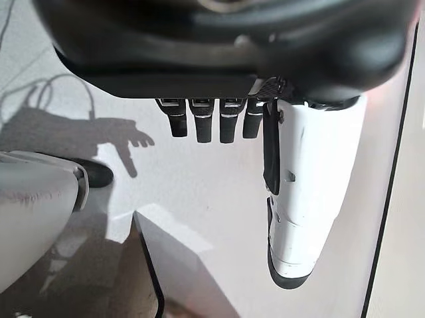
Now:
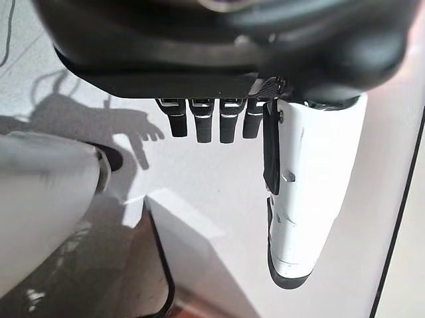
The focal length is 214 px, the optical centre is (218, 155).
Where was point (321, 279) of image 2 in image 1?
[309, 290]
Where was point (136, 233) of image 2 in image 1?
[124, 249]
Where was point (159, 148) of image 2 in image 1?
[149, 164]
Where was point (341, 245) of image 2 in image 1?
[328, 255]
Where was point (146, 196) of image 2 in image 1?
[135, 211]
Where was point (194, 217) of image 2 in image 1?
[182, 232]
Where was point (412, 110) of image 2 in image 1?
[389, 124]
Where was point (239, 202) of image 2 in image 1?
[227, 215]
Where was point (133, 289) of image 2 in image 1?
[121, 306]
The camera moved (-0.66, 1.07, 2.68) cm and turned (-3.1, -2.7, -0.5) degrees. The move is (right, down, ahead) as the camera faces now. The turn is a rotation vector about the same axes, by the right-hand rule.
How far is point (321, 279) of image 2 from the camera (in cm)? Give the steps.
Same point in image 1: (309, 290)
Lens distortion: small
Without the rotation = (309, 290) rotated by (3.1, 2.7, 0.5) degrees = (317, 278)
Disparity in x = 317 - 321 = -4 px, too small to triangulate
Estimated depth ~ 107.8 cm
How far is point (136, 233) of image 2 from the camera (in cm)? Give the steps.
Same point in image 1: (124, 249)
Lens distortion: small
Without the rotation = (124, 249) rotated by (3.1, 2.7, 0.5) degrees = (137, 233)
Disparity in x = 137 - 136 = 1 px, too small to triangulate
Estimated depth ~ 56.7 cm
